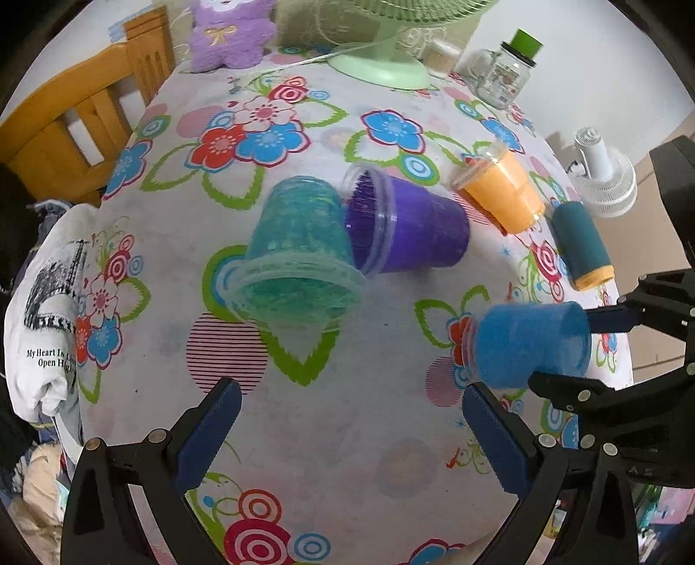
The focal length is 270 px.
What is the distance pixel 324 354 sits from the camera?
0.17 metres

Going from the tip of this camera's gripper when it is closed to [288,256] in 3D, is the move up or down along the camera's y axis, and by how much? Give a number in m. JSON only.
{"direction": "up", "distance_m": 0.055}

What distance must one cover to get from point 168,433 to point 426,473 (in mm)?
171

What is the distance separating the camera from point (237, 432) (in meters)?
0.15

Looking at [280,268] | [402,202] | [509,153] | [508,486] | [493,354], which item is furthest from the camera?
[509,153]

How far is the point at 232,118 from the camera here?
222 millimetres

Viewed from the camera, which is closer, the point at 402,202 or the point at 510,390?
the point at 402,202

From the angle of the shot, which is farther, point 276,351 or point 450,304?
point 450,304

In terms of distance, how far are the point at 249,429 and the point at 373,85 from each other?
42.5 centimetres

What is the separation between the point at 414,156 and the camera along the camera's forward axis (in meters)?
0.25

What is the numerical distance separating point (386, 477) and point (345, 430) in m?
0.05

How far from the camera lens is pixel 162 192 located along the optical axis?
7.18 inches

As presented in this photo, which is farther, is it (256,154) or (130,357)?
(256,154)

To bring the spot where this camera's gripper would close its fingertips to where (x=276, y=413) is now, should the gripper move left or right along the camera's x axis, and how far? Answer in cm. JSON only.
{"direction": "left", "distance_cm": 4.6}

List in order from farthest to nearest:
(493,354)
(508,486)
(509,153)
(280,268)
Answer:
1. (509,153)
2. (493,354)
3. (280,268)
4. (508,486)

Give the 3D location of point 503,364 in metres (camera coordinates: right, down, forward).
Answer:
(0.103, 0.042, 0.154)

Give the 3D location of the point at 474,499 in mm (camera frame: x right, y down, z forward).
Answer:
(103, 163, 158)

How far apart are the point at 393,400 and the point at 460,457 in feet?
0.25

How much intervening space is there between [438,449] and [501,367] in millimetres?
75

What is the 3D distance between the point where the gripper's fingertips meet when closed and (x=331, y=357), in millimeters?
45

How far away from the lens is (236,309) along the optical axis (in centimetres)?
15.0

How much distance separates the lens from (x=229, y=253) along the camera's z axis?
0.18 m

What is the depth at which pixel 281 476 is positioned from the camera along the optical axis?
0.14 m

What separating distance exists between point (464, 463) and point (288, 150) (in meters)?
0.31

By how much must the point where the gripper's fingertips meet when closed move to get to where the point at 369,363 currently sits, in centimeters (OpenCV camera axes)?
(1.4, 0.7, 4.7)

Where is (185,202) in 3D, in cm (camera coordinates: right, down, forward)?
(-13.9, -8.5, 18.4)

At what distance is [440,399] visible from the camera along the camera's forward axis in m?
0.18
